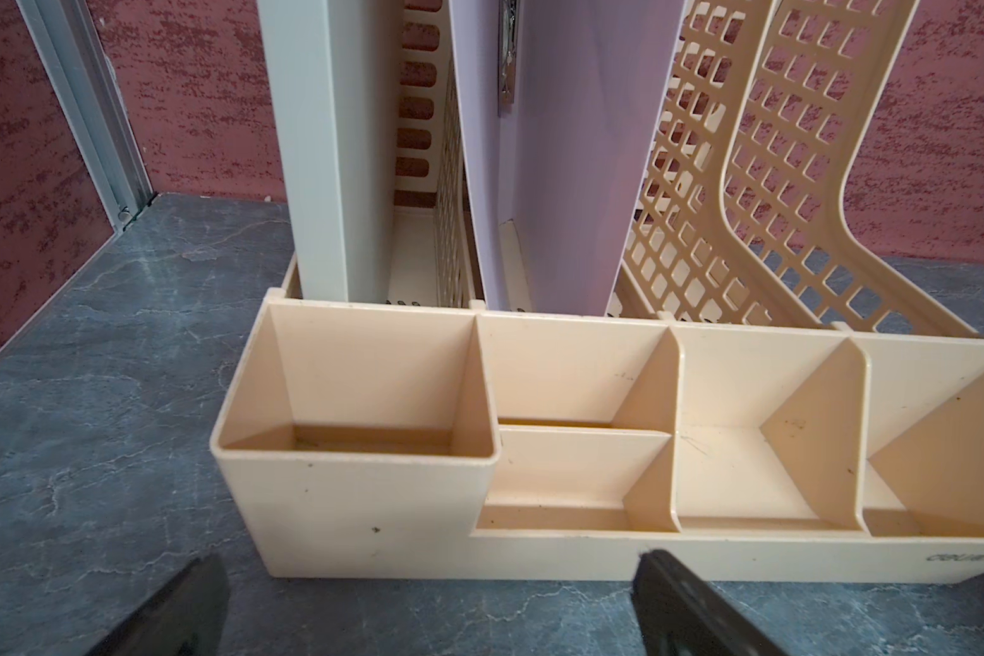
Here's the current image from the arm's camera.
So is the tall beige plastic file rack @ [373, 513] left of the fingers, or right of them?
I'm going with left.
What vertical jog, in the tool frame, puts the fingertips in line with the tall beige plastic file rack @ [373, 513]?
Go 1.0 inches down.
